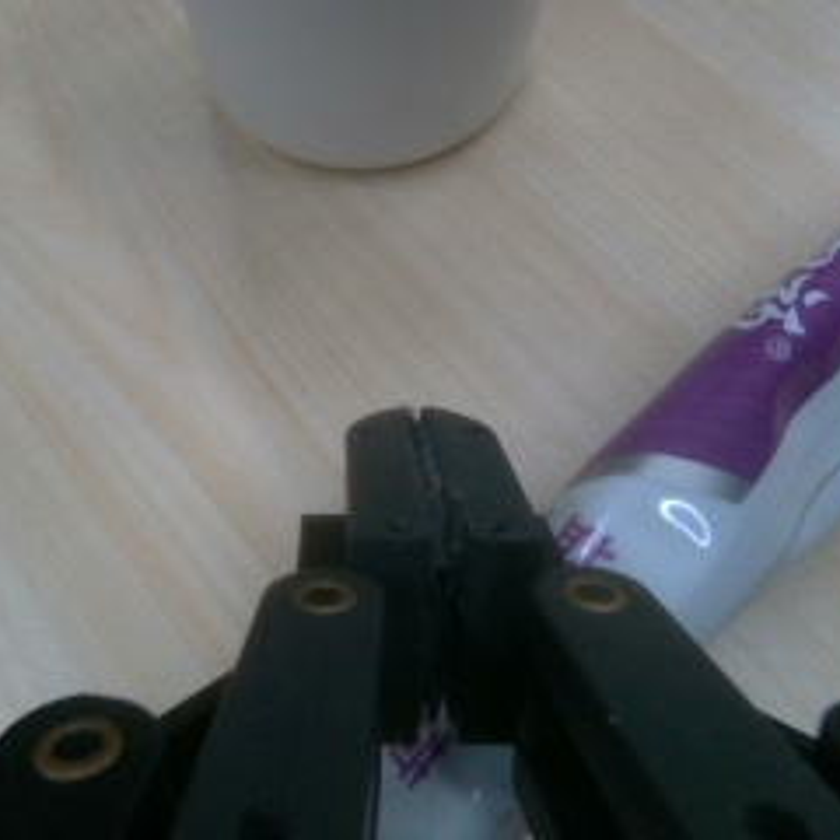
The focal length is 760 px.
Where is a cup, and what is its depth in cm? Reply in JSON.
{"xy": [362, 82], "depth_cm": 13.3}
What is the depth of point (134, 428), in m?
0.14
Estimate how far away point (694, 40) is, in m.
0.17
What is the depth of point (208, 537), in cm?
13.0
